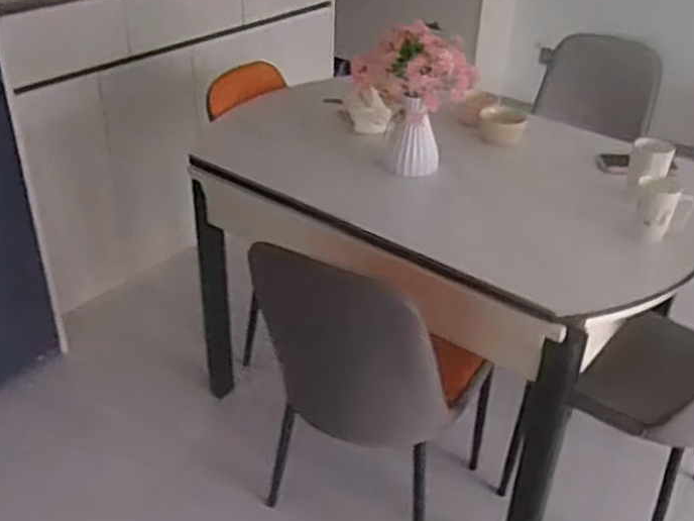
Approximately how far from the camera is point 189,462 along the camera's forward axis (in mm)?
2359

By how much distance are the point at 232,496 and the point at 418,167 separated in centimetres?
126.3

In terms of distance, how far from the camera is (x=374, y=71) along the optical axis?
5.225ft

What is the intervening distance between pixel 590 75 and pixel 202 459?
1731 millimetres

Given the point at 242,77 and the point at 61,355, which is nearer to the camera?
the point at 242,77

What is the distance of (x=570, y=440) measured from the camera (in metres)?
2.303

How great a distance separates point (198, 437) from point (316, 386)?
0.954 m

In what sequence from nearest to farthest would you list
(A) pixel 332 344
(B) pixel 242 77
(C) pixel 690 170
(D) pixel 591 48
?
(A) pixel 332 344 → (C) pixel 690 170 → (B) pixel 242 77 → (D) pixel 591 48

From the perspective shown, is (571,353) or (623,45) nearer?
(571,353)

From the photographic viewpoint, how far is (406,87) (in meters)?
1.488

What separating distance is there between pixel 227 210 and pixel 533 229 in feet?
2.382

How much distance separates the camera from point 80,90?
7.042 ft

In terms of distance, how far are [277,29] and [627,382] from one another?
5.785ft

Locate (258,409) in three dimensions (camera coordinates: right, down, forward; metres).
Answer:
(-0.270, 0.456, 2.333)

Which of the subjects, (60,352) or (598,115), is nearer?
(60,352)

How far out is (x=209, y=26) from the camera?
2.538 meters

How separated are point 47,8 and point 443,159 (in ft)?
3.535

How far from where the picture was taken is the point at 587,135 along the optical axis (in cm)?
172.1

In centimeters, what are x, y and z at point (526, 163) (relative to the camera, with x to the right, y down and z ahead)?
(42.1, -22.9, 178.8)

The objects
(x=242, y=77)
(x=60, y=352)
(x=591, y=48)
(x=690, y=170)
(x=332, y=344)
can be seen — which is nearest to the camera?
(x=332, y=344)

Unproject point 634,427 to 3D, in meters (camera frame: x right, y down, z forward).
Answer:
(0.590, 0.342, 1.550)

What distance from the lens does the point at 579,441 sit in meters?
2.312

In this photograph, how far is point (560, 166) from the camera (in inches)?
68.89
